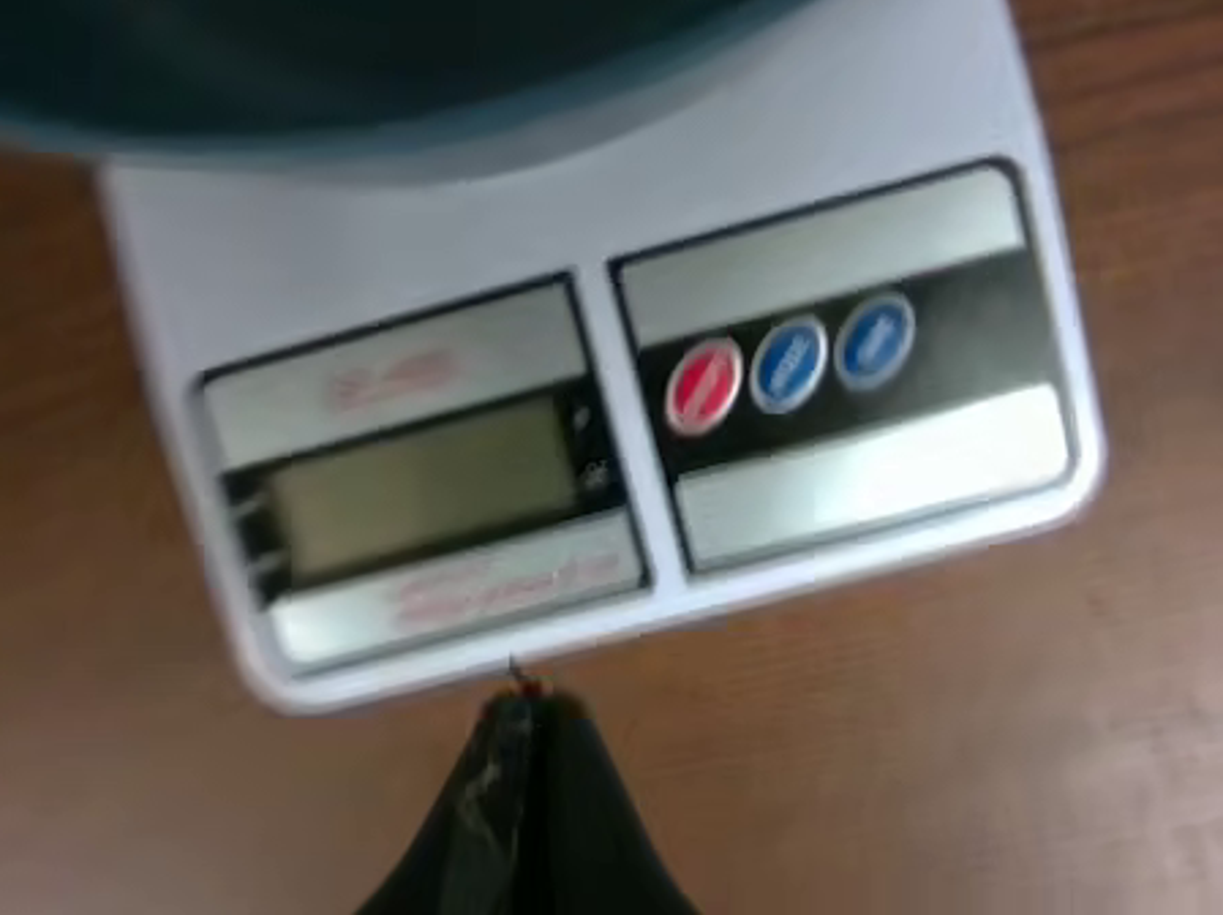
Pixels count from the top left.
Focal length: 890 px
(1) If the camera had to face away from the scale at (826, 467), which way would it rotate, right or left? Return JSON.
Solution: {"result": "left"}
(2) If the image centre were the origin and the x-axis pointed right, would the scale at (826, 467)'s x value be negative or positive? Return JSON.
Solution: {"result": "positive"}
